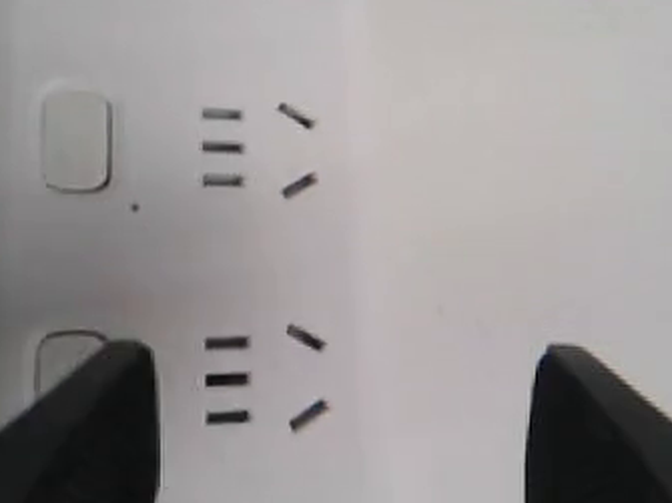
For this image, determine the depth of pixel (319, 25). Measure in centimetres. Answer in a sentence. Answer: In this image, the depth of pixel (319, 25) is roughly 19.1 centimeters.
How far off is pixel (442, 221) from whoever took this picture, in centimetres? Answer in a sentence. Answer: The camera sees pixel (442, 221) at a depth of 22.4 centimeters.
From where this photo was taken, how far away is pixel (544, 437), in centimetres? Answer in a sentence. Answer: Looking through the camera, pixel (544, 437) is about 11.3 centimeters away.
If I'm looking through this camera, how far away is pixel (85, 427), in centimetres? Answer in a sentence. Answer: The picture puts pixel (85, 427) at a depth of 9.3 centimeters.
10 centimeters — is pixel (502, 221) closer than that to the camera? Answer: no
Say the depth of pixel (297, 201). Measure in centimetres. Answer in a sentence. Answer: The depth of pixel (297, 201) is 18.4 centimeters.
